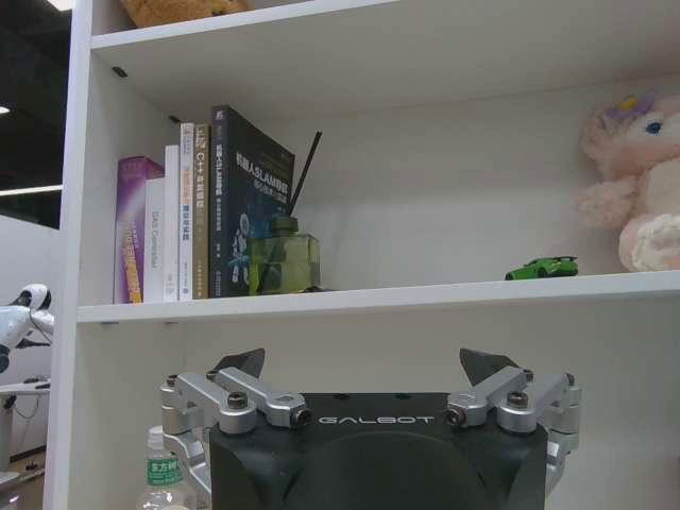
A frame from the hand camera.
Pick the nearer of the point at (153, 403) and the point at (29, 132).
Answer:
the point at (153, 403)
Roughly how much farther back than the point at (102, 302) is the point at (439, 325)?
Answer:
0.118 metres
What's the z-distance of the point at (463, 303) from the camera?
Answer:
0.423 metres
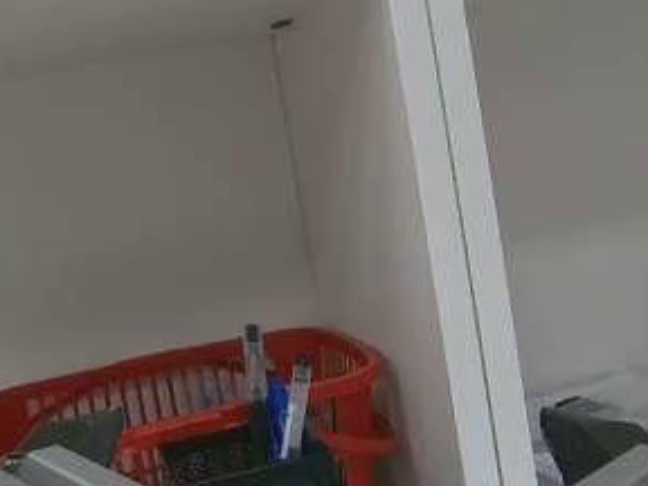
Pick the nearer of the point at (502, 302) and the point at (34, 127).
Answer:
the point at (502, 302)
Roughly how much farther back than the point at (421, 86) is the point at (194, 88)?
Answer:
0.205 metres
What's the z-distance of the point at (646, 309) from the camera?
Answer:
0.731 metres
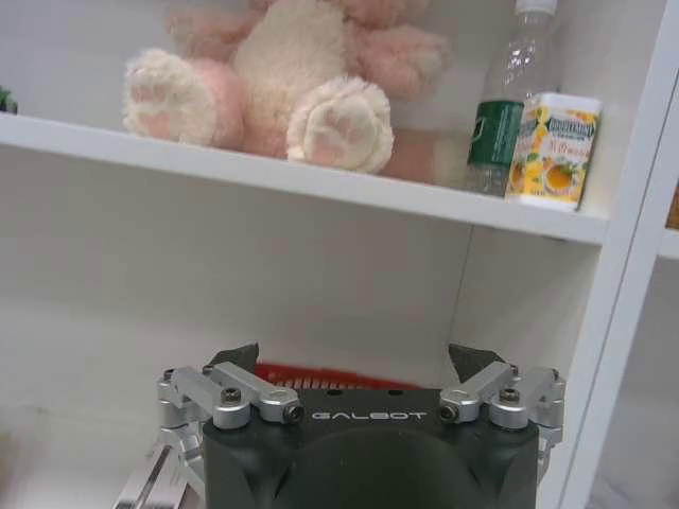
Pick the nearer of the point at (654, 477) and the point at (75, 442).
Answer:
the point at (75, 442)
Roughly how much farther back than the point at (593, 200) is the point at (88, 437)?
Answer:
0.207 metres
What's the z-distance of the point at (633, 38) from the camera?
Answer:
0.270 metres
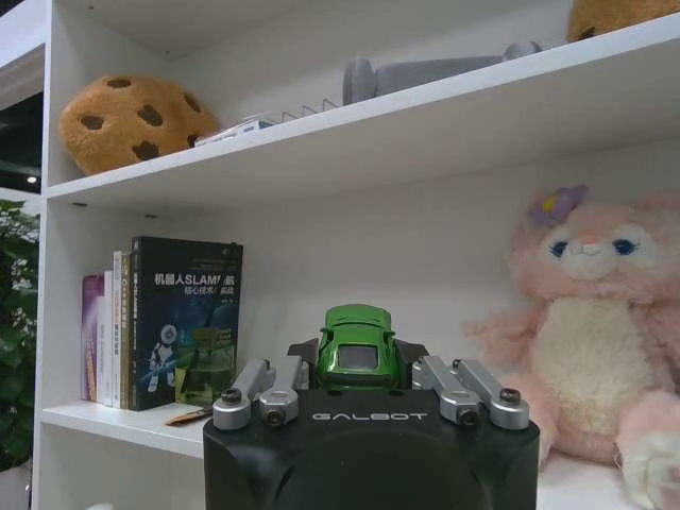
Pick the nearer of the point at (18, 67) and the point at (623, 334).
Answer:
the point at (623, 334)
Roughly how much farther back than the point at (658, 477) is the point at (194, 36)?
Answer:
0.515 metres
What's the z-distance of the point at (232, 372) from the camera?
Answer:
0.640 metres
